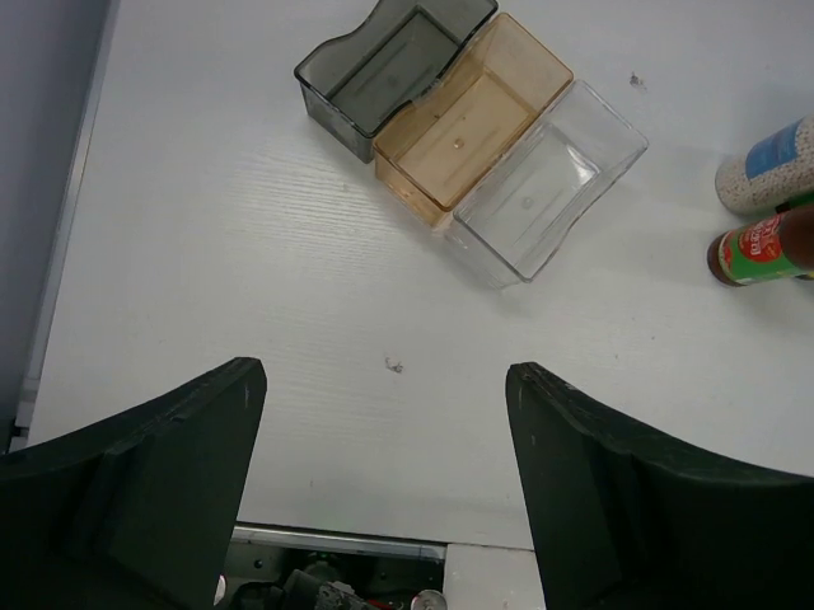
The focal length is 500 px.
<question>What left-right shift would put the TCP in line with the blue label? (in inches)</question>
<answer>right 12</answer>
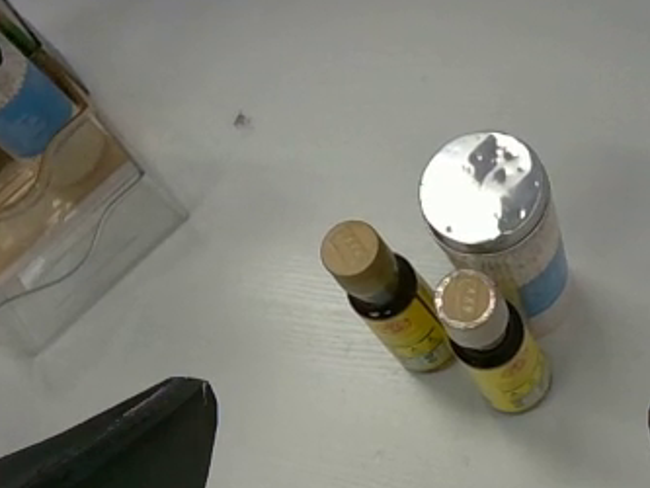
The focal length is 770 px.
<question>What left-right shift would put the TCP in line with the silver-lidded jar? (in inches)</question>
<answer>right 1</answer>
